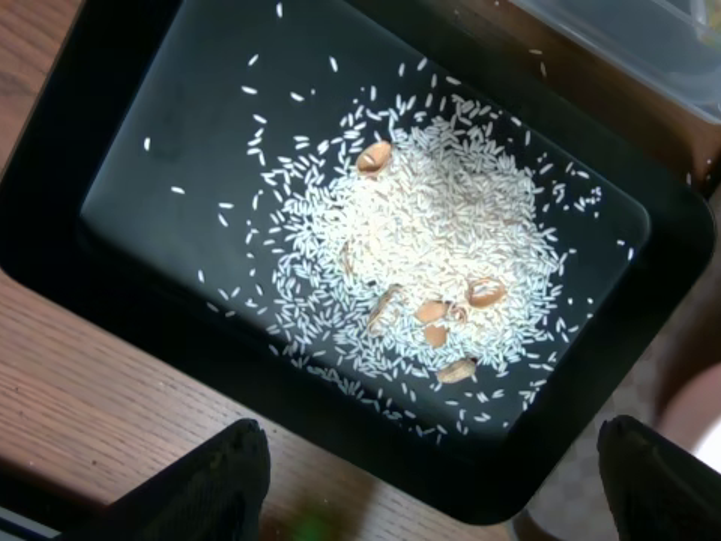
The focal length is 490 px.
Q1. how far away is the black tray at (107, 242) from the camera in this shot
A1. 9.5 inches.

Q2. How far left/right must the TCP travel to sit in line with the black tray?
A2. 6.3 inches to the left.

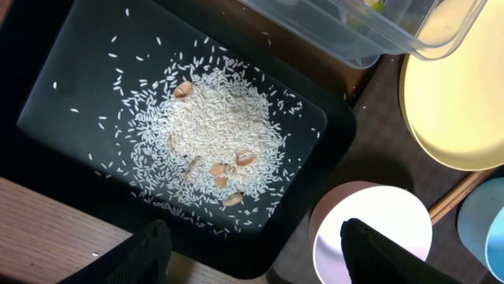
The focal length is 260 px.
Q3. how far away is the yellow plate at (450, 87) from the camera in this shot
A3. 10.5 inches.

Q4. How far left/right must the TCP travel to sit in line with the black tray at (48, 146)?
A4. 7.3 inches to the left.

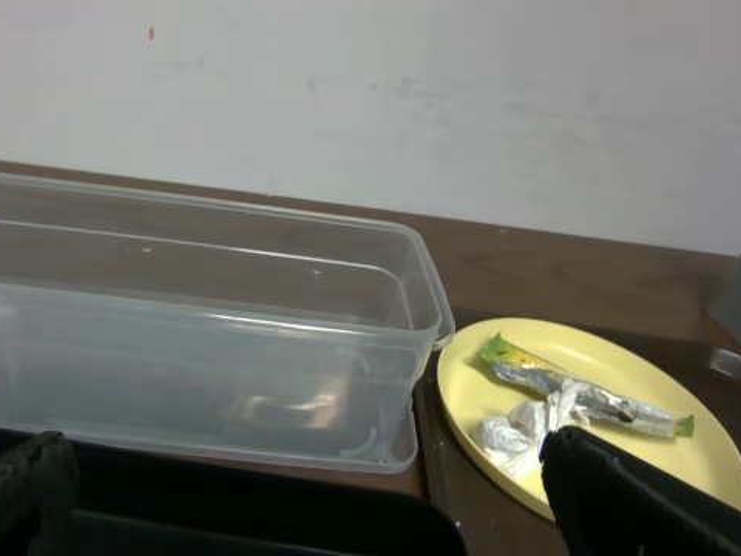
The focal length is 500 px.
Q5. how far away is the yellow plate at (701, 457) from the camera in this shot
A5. 12.2 inches.

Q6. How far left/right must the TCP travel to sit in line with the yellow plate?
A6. 9.8 inches to the right.

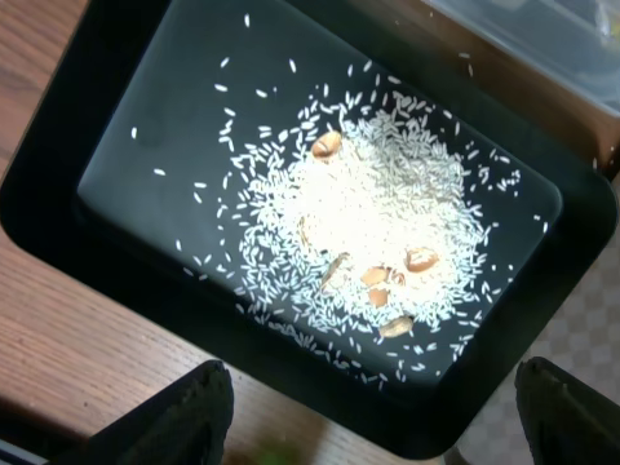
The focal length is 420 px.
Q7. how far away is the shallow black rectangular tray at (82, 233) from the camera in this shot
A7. 9.5 inches.

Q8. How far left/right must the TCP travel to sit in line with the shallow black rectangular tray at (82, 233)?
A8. 6.6 inches to the left.

